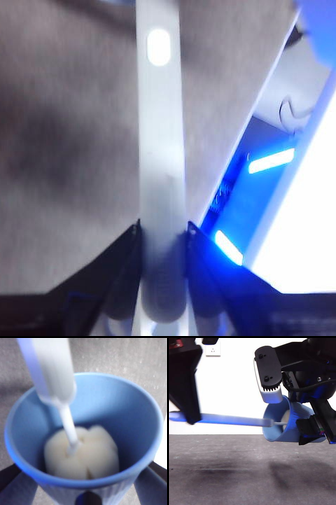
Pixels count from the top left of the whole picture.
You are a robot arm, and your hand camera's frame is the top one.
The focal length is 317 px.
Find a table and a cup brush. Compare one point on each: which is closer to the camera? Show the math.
Table: at (25, 139), depth ≈ 22.8 cm
Cup brush: at (160, 139), depth ≈ 11.5 cm
Compare the depths: 11.5 < 22.8
Closer to the camera: cup brush
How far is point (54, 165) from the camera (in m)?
0.229
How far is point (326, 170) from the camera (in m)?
0.250
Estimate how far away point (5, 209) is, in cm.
22.4
